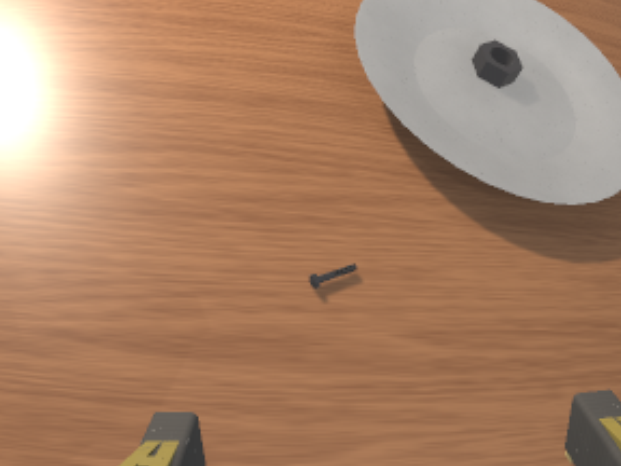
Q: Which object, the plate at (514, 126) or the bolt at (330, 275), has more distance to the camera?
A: plate
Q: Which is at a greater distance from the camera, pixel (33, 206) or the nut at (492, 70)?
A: nut at (492, 70)
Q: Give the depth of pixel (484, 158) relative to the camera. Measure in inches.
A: 15.5
